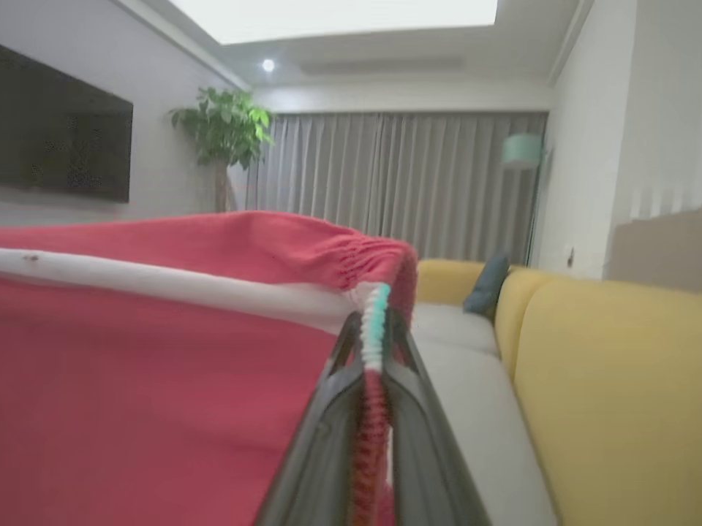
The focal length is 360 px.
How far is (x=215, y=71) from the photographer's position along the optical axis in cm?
349.1

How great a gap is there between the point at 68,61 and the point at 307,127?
2081 mm

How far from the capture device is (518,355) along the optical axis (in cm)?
122.0

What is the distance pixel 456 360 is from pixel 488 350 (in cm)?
34.1

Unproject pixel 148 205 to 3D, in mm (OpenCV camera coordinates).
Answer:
(-1586, -445, 2943)

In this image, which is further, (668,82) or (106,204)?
(106,204)

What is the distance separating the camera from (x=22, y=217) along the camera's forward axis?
6.995 feet

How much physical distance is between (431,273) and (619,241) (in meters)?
1.408

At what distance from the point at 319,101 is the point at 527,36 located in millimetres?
1996

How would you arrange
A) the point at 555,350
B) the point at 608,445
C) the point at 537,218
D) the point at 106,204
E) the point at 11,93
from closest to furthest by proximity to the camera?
the point at 608,445
the point at 555,350
the point at 11,93
the point at 106,204
the point at 537,218

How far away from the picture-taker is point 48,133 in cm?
216.6

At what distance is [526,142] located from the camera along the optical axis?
2.757m

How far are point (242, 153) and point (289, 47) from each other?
1.002 meters

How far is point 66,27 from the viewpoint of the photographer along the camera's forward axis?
2254 millimetres

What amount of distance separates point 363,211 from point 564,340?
10.271ft

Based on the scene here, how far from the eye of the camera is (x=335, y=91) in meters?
3.805

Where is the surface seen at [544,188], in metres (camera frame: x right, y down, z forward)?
(1.606, -0.623, 2.958)

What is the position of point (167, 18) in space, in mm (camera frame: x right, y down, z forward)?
(-1387, -1846, 2888)

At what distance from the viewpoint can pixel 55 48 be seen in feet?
7.258

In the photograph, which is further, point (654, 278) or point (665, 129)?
point (665, 129)

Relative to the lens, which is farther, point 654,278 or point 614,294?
point 654,278

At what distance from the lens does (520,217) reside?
10.851 feet

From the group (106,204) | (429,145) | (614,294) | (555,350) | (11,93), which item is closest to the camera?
(614,294)
